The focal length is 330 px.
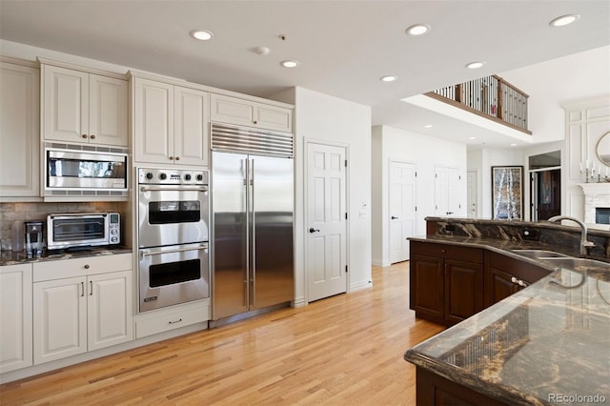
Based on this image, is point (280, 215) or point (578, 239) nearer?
point (578, 239)

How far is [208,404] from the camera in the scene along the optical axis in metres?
2.12

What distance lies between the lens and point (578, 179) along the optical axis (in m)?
5.99

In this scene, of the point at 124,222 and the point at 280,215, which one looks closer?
the point at 124,222

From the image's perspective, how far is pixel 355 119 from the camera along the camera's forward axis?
475 cm

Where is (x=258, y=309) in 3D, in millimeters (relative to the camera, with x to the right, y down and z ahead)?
(-524, 1205, 3730)

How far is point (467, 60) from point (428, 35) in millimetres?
773

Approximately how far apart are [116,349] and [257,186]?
6.60 feet

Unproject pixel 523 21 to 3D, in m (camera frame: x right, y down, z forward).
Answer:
(1.69, -1.40, 2.54)

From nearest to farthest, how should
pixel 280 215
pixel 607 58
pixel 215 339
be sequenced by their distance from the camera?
pixel 215 339 → pixel 280 215 → pixel 607 58

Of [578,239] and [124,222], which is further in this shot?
[124,222]

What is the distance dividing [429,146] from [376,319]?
482 cm

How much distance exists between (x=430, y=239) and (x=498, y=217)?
7197 mm

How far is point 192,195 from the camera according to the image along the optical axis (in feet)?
10.7

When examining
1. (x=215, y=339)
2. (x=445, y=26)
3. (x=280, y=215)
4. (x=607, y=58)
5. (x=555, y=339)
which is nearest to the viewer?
(x=555, y=339)

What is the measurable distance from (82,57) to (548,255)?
4.48 m

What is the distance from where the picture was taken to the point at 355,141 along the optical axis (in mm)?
4750

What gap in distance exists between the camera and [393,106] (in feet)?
16.0

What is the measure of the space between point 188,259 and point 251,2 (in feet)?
7.53

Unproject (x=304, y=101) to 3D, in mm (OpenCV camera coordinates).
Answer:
(-6, -1274, 4129)

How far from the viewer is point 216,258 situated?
341cm

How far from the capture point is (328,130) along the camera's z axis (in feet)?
14.4

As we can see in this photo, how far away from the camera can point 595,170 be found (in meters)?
5.80
